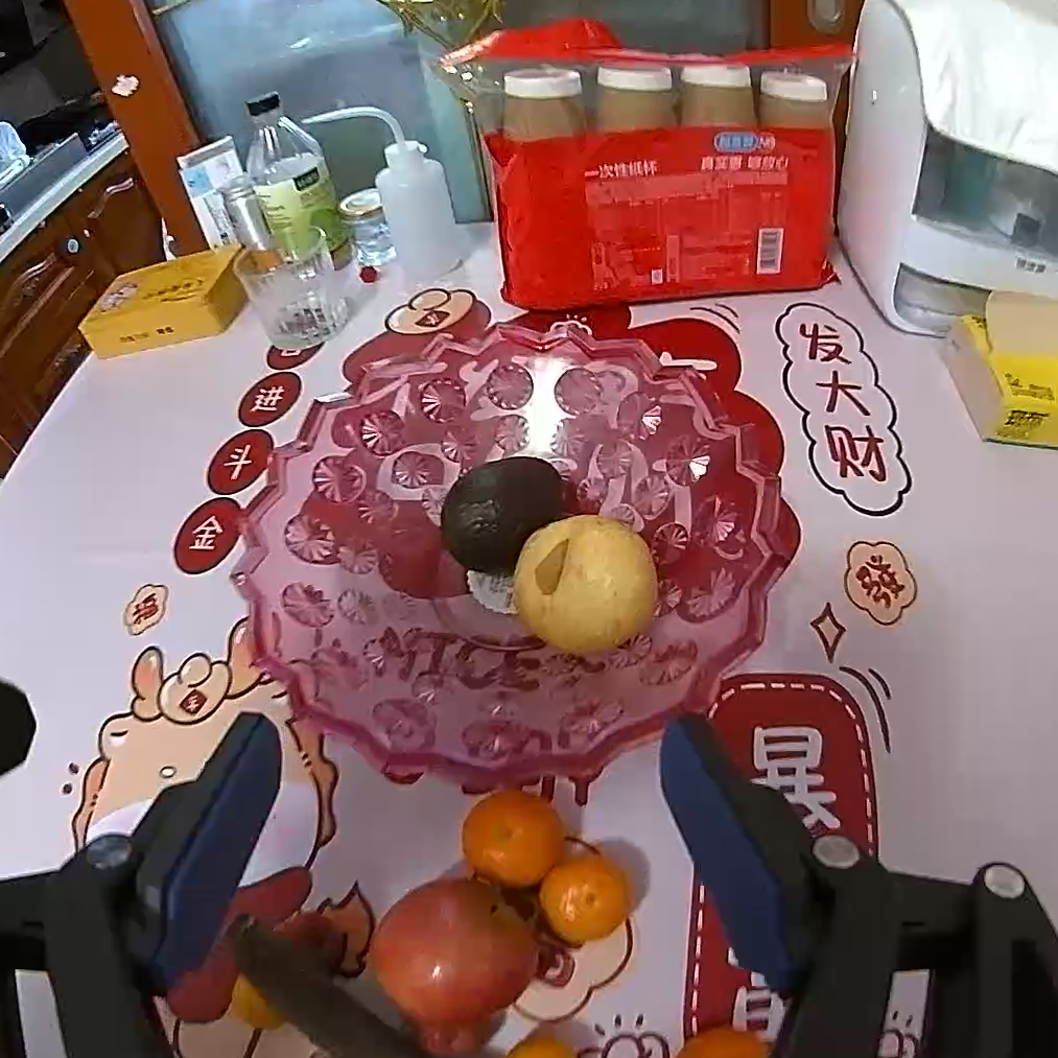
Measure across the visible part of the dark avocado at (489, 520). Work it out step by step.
Real span: about 7.1 cm
Edges: (455, 558), (544, 460)
Span in the image = sqrt((544 - 455)^2 + (558 - 460)^2) = 132 px
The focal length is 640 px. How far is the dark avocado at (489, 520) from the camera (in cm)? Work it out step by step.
Distance from the camera = focal length * real span / span in the image = 640 * 7.1 / 132 = 34.4 cm
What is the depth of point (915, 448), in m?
0.36
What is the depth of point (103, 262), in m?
1.38
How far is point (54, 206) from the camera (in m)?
1.16
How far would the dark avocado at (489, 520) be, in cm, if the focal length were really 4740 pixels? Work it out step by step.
Distance from the camera = focal length * real span / span in the image = 4740 * 7.1 / 132 = 255.0 cm
